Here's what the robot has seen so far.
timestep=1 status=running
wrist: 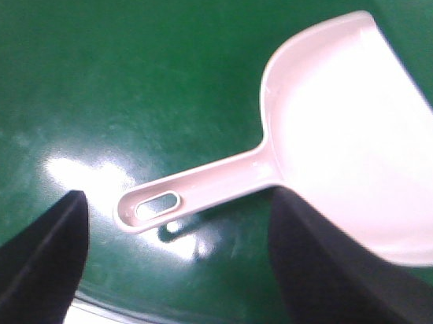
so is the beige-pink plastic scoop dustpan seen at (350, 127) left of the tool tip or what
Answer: No
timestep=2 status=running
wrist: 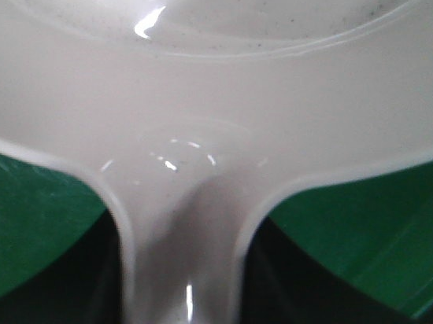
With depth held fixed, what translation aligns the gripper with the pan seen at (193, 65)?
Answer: 0.1 in to the right, then 1.6 in up
